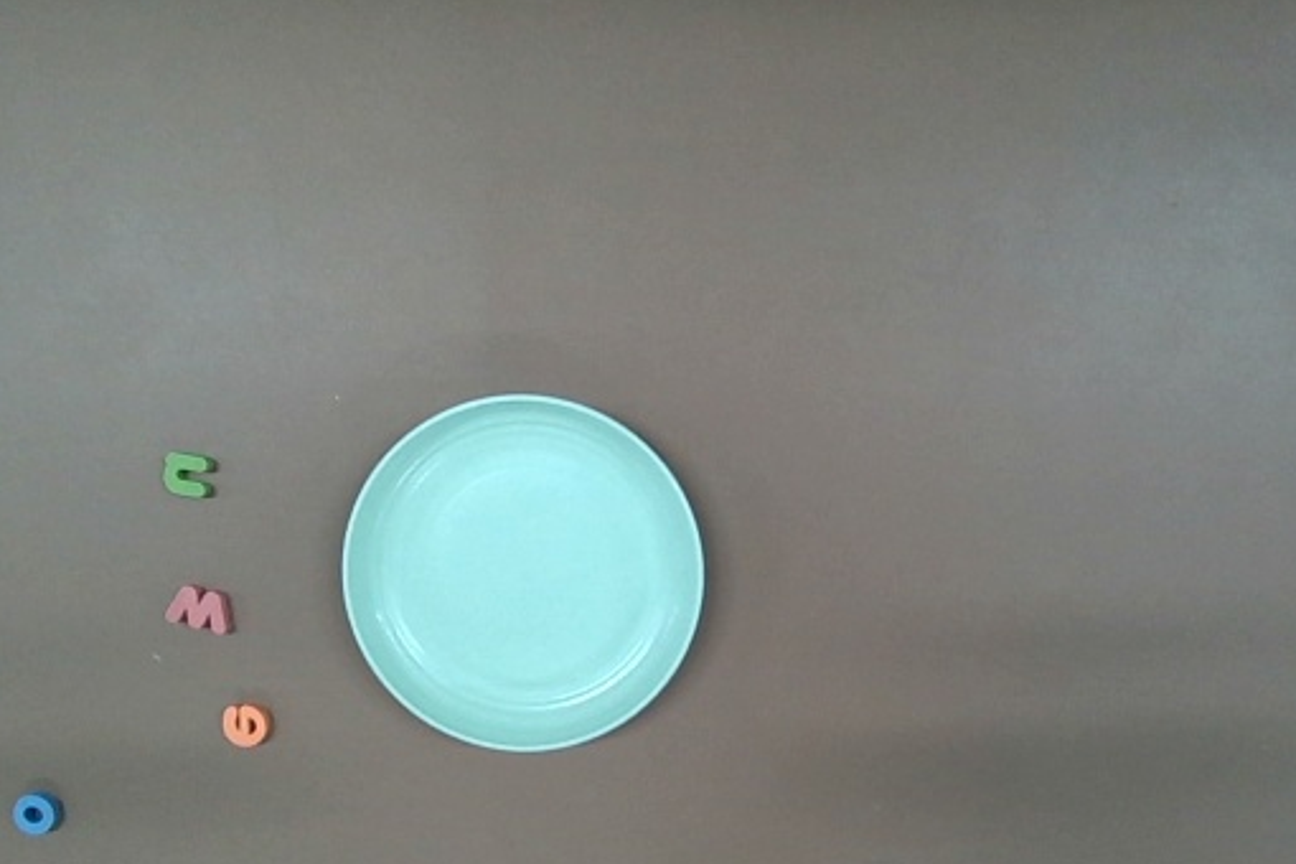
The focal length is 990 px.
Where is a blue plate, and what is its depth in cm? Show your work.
Location: (522, 540)
Edge pixels: (344, 573), (702, 573)
Size in pixels = 702 - 344 = 358 px
True size ~ 19.7 cm
Depth = focal length * true size / size in pixels = 990 * 19.7 / 358 = 54.5 cm
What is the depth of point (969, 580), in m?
0.56
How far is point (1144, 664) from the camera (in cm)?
56.4
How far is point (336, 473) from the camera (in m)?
0.56
